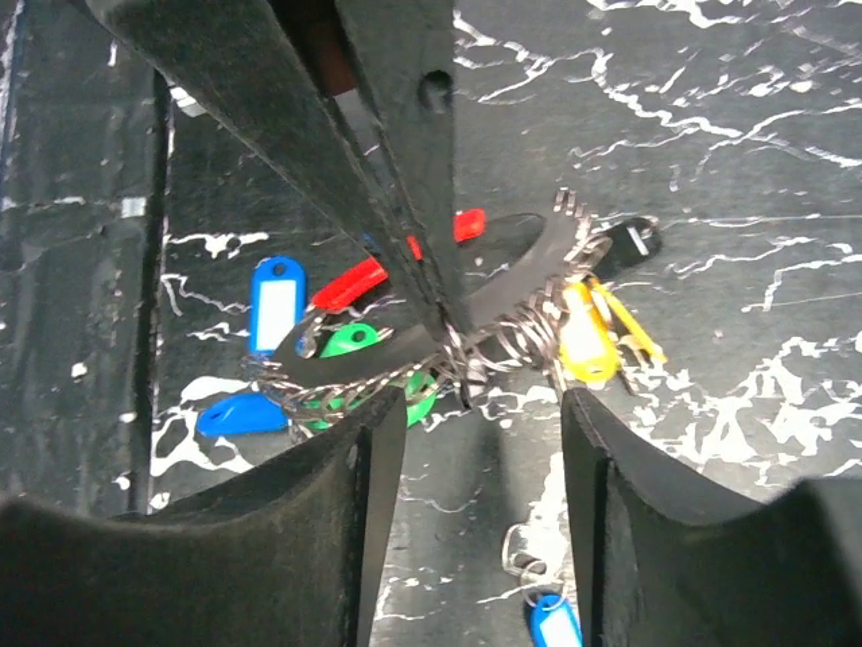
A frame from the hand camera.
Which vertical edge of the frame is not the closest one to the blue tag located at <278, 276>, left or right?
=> right
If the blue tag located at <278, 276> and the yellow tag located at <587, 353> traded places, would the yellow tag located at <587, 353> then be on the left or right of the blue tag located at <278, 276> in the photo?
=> left
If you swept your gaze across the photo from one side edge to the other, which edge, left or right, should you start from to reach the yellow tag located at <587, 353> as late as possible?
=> left
